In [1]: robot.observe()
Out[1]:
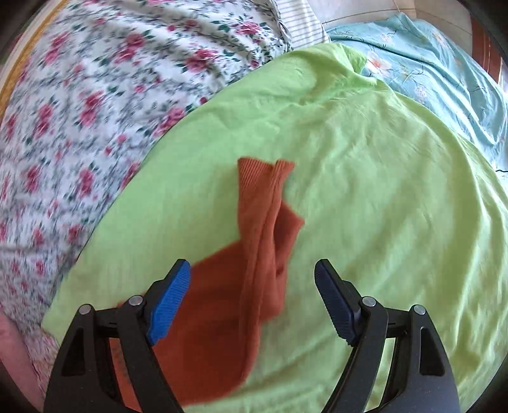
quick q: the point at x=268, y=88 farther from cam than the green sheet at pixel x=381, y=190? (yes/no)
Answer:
Yes
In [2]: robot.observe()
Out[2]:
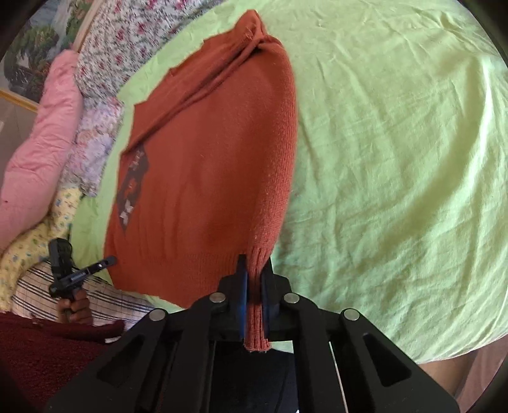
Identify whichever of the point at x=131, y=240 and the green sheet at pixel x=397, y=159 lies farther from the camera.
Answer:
The point at x=131, y=240
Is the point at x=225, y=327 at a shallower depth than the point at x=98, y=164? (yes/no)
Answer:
Yes
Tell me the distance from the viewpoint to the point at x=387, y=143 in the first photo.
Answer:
About 7 in
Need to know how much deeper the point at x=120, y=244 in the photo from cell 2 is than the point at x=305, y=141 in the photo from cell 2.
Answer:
About 8 in
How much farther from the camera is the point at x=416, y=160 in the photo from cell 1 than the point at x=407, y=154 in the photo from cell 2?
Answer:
3 in
